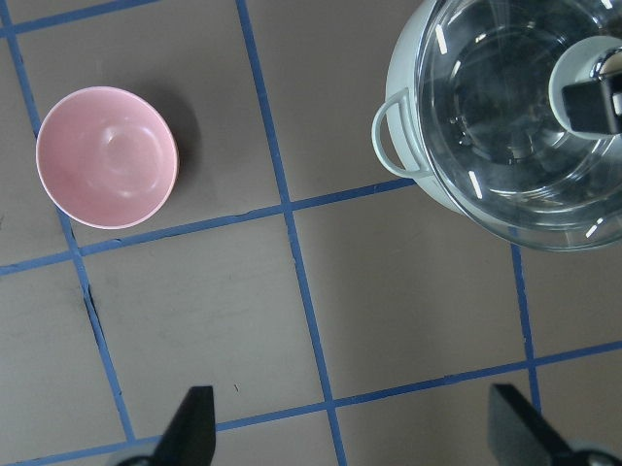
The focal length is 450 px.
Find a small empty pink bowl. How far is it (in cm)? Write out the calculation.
Position in the image: (108, 156)
Edge pixels: (107, 86), (107, 228)
Size in the image = 228 - 86 = 142 px
Real size ~ 13.5 cm
Distance = focal length * real size / size in the image = 450 * 13.5 / 142 = 42.8 cm
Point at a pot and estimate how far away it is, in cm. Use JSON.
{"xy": [398, 136], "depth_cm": 40.7}
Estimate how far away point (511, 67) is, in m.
0.431
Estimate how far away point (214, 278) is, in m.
0.504
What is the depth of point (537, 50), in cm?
42.7
